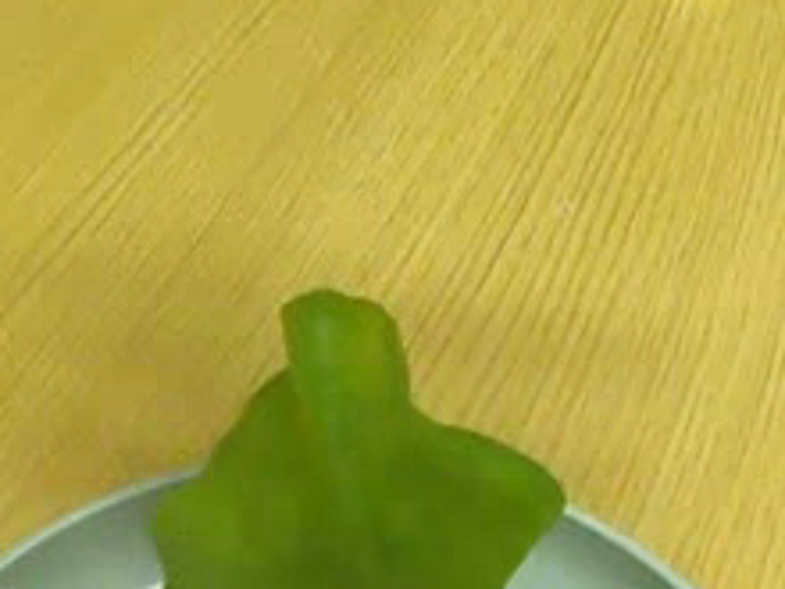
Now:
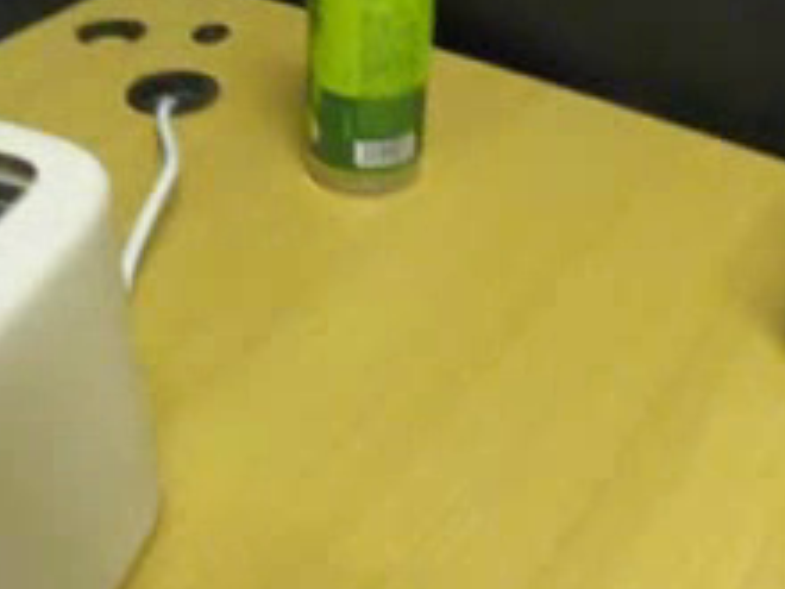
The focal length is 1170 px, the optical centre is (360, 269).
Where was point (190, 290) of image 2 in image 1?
out of view
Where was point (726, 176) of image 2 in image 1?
out of view
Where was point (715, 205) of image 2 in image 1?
out of view
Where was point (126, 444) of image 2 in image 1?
out of view
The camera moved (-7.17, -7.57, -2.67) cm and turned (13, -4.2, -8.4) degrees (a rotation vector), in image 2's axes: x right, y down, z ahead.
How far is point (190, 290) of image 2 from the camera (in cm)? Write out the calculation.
Match in image 1: out of view, so can't triangulate
Depth by eye ≈ 53.1 cm
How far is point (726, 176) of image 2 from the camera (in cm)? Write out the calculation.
Match in image 1: out of view, so can't triangulate
Depth by eye ≈ 63.1 cm
